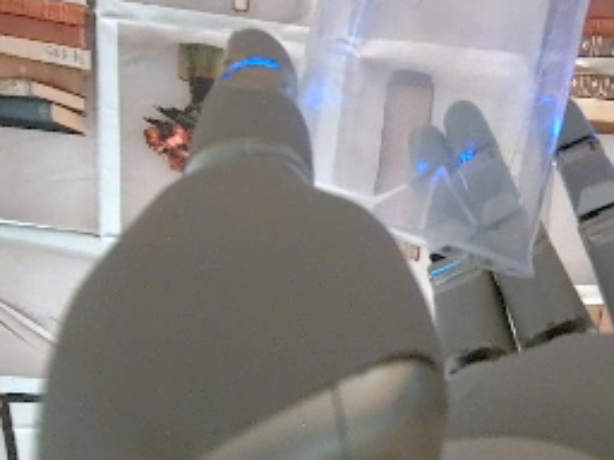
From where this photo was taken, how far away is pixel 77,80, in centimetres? around 52.8 cm
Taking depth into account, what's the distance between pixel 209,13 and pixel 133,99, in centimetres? around 10.1 cm
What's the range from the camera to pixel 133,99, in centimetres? around 52.4 cm
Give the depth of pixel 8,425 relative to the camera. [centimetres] around 64.3 cm
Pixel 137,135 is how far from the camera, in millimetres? around 534 mm
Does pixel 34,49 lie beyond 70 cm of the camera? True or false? false
